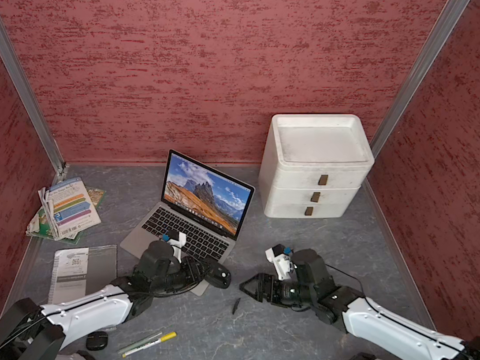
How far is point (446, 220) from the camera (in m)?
0.861
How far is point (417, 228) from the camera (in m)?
0.975
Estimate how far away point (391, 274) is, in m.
0.954
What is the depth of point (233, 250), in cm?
99.1
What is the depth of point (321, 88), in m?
1.021
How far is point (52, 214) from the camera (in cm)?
105.9
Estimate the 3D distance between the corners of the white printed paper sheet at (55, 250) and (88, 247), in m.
0.097
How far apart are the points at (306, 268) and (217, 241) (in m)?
0.373
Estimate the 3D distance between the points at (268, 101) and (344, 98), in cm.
24.8
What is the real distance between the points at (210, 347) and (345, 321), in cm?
36.3
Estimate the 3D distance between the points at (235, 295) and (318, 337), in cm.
23.6
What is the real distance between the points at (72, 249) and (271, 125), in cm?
72.1
